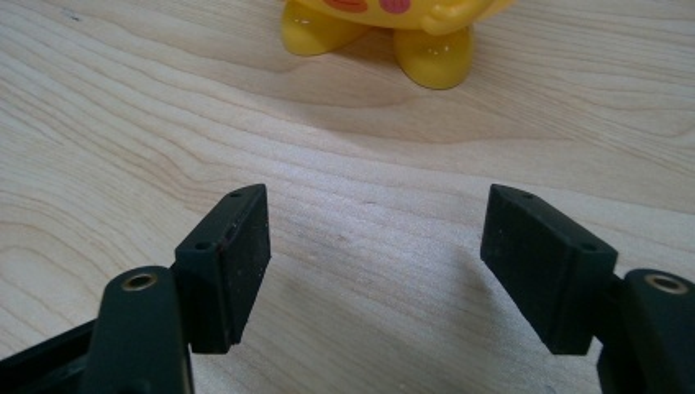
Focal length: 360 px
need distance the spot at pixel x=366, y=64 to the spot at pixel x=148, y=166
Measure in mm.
100mm

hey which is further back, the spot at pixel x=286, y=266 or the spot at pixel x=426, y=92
The spot at pixel x=426, y=92

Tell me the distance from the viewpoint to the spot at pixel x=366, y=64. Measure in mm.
158mm

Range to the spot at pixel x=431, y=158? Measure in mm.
131mm

